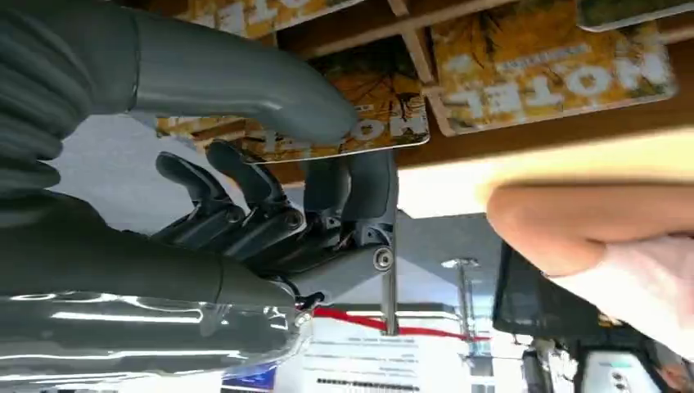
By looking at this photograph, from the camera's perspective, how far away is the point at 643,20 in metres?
0.089

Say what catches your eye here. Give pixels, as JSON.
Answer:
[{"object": "wooden box", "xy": [458, 74]}, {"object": "yellow-and-white card", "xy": [361, 123]}]

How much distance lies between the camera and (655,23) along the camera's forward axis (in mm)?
98

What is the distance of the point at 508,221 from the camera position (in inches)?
14.35

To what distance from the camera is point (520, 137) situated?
0.129 metres

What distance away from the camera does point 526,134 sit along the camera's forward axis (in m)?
0.129
